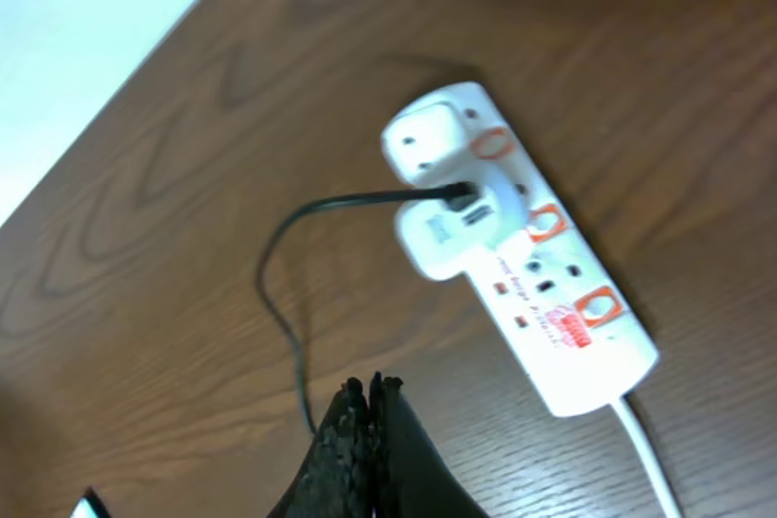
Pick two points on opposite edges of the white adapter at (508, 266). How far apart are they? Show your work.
Real size: about 20.7 cm
Edges: (404, 110), (602, 405)
Size in the image = sqrt((602 - 404)^2 + (405 - 110)^2) = 355 px
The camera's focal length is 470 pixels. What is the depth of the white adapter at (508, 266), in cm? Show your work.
Distance from the camera = focal length * real size / size in the image = 470 * 20.7 / 355 = 27.4 cm
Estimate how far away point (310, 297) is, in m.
0.366
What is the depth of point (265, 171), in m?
0.379
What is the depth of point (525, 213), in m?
0.245
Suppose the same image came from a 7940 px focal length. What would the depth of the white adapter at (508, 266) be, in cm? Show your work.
Distance from the camera = focal length * real size / size in the image = 7940 * 20.7 / 355 = 463.0 cm
